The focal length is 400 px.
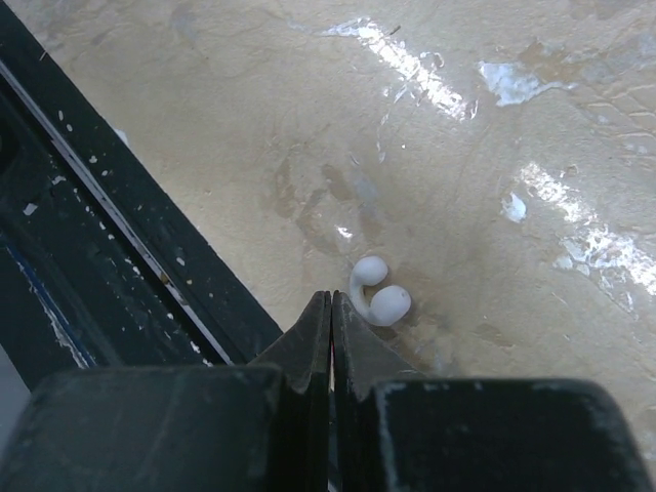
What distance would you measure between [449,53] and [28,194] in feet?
0.819

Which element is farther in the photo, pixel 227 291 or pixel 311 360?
pixel 227 291

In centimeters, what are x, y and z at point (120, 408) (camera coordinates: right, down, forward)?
(-1.7, 1.2, 3.2)

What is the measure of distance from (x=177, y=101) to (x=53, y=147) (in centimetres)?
9.6

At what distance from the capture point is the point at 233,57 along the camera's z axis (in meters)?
0.193

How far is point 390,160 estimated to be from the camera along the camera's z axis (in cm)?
16.7

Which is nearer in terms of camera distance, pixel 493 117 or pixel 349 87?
pixel 493 117

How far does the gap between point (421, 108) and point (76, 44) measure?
0.675 feet

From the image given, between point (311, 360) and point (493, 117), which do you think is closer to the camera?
point (311, 360)

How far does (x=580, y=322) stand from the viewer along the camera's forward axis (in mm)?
144

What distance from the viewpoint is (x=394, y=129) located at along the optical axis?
166 mm

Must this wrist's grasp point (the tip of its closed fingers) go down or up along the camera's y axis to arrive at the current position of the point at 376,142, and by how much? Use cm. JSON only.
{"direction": "up", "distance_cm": 6.4}

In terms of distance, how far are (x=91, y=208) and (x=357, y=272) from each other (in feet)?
0.532

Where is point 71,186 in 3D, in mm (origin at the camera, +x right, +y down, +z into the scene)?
(-154, -38, 231)

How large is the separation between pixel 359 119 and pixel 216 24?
9.1 centimetres

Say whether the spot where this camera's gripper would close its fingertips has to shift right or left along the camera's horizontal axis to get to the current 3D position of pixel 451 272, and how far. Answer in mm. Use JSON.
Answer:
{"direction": "right", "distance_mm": 47}

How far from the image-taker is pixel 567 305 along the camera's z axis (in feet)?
0.477

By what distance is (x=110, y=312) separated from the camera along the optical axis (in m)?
0.219

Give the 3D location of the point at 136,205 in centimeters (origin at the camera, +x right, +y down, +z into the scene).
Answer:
(-10.8, -2.5, 21.8)

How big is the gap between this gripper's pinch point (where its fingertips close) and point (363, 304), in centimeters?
2.4

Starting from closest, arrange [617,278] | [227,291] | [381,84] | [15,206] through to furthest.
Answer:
[617,278] < [381,84] < [227,291] < [15,206]

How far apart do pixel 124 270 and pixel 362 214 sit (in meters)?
0.136

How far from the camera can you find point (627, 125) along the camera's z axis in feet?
0.451

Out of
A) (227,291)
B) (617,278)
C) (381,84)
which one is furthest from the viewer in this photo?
(227,291)

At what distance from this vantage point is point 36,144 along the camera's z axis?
0.788 ft

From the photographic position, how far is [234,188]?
0.194 meters

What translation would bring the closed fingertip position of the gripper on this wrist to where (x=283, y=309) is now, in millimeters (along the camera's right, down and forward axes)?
(-23, 8, 37)
